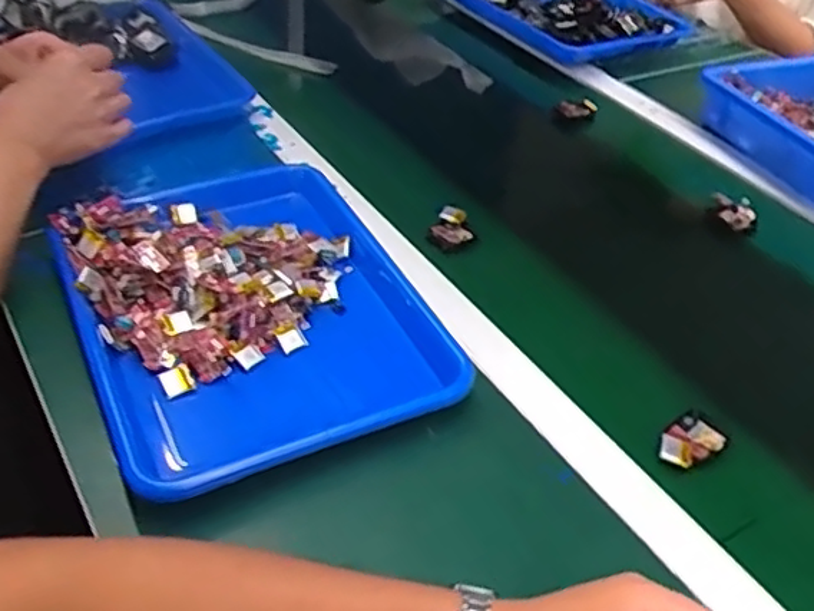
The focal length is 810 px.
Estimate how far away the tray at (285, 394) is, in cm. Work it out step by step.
Edge pixels: (120, 474), (463, 352)
Physical size ~ 29.6 cm
Apparent size = sqrt((463 - 120)**2 + (474 - 352)**2) = 364 px
Depth = focal length * physical size / apparent size = 810 * 29.6 / 364 = 65.9 cm
